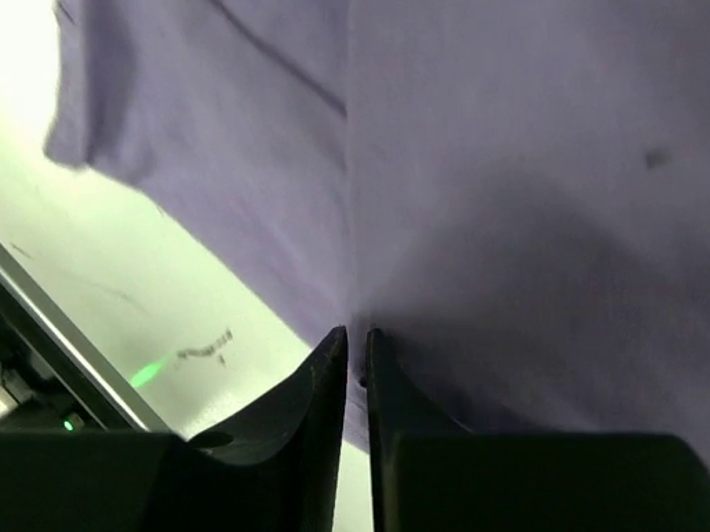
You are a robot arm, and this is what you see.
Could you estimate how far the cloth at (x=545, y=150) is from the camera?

About 102 millimetres.

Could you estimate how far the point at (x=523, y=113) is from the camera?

About 102 millimetres.

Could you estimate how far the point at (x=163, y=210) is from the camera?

About 181 millimetres.

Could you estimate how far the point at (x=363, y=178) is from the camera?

About 129 millimetres.

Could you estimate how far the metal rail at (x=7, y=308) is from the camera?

About 283 millimetres.

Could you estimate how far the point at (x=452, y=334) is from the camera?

About 131 millimetres.

